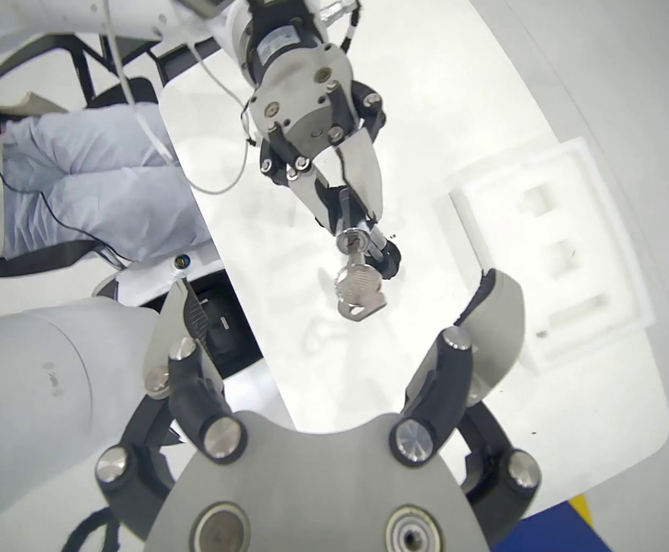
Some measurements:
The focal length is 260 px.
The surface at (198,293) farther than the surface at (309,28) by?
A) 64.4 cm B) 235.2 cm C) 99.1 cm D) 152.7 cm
A
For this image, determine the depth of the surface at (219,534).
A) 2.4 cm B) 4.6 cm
B
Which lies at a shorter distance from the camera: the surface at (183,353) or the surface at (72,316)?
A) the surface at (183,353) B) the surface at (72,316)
A
